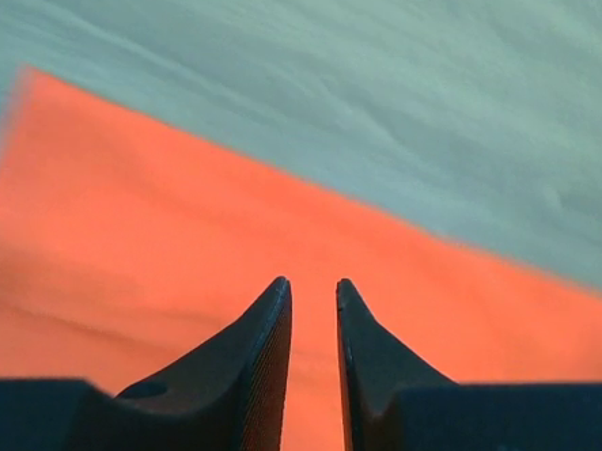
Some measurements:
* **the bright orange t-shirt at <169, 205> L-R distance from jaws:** Left: 8 cm
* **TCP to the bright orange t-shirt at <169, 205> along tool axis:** 10 cm
